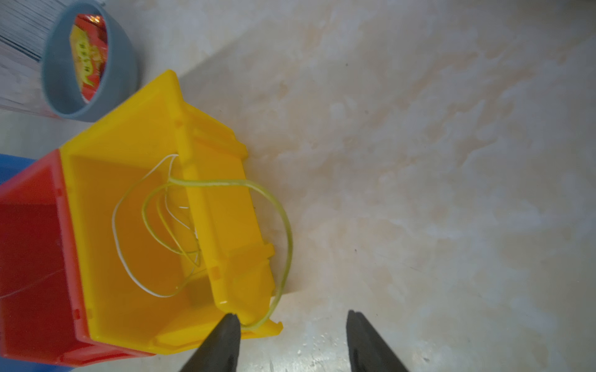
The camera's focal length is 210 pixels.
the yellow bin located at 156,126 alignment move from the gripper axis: Left: 108mm and up: 62mm
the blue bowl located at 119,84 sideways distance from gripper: Left: 184mm
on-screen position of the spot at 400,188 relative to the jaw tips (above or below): Above
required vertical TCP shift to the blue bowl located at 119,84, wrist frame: Up: 90mm
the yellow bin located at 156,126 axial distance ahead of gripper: 104mm
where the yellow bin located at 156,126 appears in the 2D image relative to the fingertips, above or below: Above
